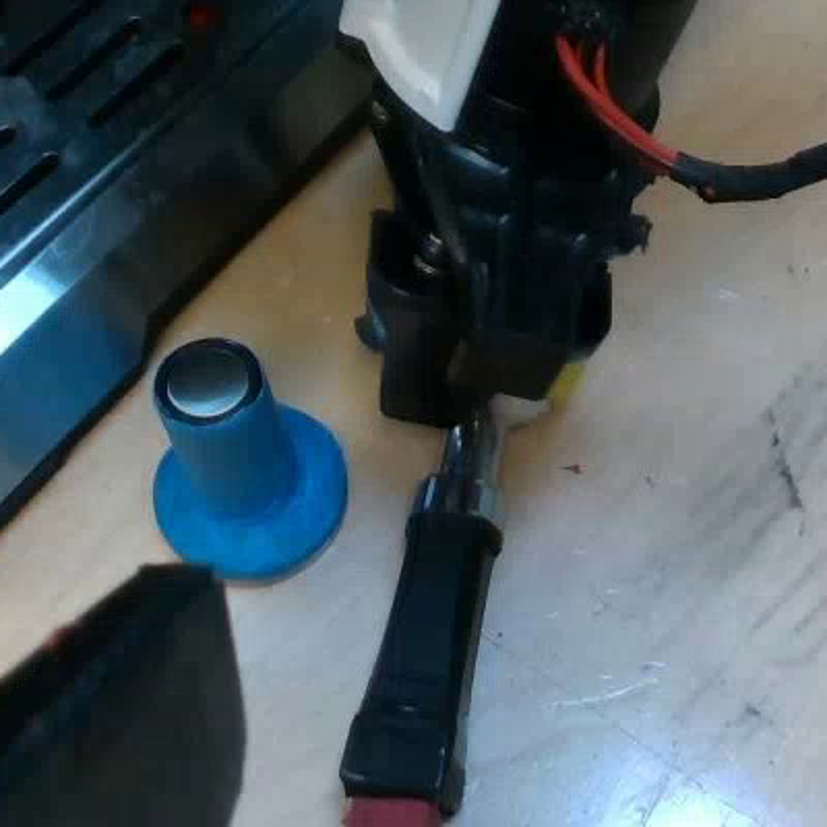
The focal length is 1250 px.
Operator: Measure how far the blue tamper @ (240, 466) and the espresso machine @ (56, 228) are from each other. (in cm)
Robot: About 8.1 centimetres apart.
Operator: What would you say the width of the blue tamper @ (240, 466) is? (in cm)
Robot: Approximately 4.8 centimetres.
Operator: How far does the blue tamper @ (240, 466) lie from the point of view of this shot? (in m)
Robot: Depth: 0.303 metres.
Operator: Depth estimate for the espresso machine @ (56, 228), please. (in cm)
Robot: It's roughly 32.2 centimetres from the lens.
